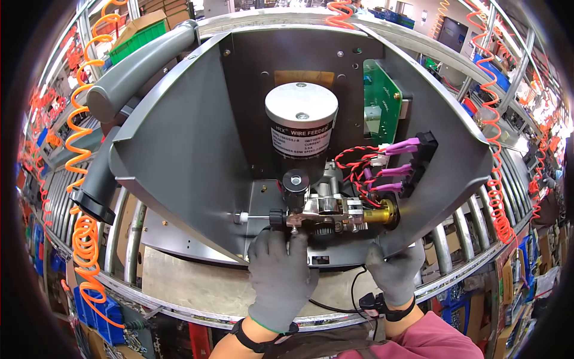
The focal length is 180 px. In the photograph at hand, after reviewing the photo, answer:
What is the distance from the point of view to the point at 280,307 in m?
0.193

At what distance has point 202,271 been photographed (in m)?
0.379

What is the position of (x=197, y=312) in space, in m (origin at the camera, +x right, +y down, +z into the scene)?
(-0.249, 0.329, 0.315)

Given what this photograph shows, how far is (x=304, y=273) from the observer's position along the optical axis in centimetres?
20.9

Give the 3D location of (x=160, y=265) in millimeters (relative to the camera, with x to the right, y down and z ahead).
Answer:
(-382, 241, 363)

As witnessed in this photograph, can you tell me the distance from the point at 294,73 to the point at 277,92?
32 mm

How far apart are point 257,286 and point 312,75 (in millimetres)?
258

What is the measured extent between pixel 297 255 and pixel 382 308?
0.723ft

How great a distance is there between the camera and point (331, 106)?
0.451ft

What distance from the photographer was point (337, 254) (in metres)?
0.256

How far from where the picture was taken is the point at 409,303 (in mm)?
218

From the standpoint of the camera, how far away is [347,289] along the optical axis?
0.363m

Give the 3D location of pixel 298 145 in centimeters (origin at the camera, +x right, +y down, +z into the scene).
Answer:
(0.1, -2.8, 15.0)

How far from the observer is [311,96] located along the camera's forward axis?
14.5 cm

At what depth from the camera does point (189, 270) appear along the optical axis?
37.4cm
